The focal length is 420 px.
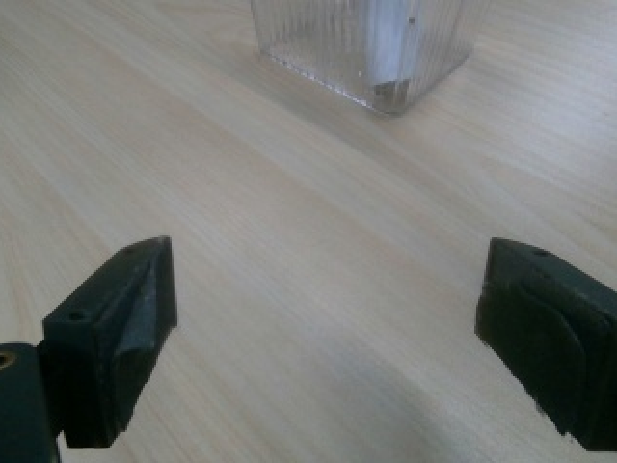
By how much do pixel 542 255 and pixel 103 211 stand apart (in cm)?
17.2

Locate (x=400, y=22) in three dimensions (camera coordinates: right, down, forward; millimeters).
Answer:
(36, -84, 169)

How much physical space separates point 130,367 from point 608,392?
0.259 ft

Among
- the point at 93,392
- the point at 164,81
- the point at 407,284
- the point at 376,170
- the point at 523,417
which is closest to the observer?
the point at 93,392

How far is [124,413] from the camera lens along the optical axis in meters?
0.07

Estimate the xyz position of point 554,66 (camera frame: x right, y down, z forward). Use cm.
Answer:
(13.2, -8.9, 23.1)

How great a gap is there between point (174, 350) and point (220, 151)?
0.10 metres

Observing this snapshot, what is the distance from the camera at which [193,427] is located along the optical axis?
134mm

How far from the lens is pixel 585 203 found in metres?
0.18

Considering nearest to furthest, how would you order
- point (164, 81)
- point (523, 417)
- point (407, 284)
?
point (523, 417), point (407, 284), point (164, 81)

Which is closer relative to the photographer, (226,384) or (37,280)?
(226,384)

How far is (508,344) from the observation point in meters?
0.09

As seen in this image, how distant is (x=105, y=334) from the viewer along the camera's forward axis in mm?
64

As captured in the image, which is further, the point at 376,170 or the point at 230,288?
the point at 376,170

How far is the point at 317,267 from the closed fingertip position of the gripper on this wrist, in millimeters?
54

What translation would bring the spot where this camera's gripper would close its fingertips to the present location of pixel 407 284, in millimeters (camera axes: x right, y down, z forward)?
(34, 14, 48)

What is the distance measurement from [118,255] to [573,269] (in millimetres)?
89

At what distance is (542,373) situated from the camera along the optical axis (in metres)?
0.08

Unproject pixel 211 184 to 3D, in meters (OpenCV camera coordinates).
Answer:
(-0.045, -0.022, 0.191)

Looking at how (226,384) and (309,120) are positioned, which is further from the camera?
(309,120)

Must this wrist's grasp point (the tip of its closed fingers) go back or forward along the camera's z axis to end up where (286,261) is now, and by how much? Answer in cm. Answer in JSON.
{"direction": "forward", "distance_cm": 5.5}

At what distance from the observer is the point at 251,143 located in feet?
0.67

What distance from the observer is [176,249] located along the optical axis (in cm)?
17.2

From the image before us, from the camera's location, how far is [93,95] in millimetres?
232

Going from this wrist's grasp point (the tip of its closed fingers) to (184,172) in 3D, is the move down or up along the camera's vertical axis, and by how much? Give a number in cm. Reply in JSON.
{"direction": "up", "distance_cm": 3.4}

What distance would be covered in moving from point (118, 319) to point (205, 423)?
8.2cm

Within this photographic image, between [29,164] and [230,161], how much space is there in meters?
0.10
